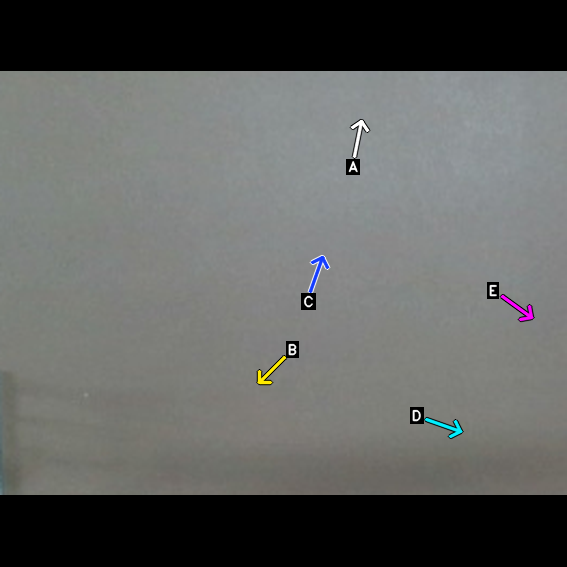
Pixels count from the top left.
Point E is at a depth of 21.8 in.
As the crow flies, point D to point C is 6.1 in.
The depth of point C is 23.0 in.
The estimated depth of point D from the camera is 22.3 in.
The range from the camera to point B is 23.4 in.
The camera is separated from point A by 22.6 in.
